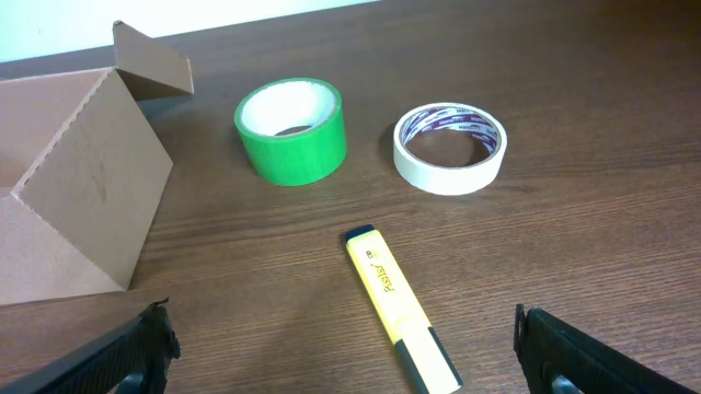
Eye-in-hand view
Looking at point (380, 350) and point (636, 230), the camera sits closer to point (380, 350).
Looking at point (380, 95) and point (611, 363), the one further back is point (380, 95).
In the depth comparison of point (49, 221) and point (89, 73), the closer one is point (49, 221).
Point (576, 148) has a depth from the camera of 30.3 cm.
